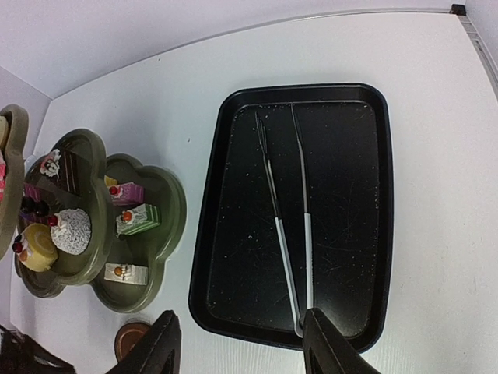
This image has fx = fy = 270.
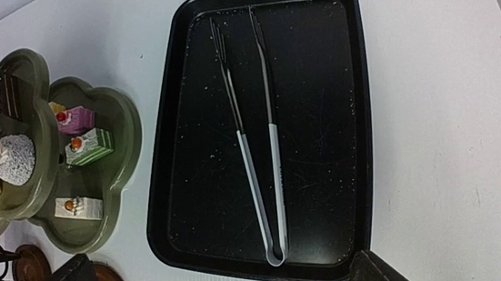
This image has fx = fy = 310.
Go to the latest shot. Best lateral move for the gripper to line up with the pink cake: left.
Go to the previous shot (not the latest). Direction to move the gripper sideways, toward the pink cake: left.
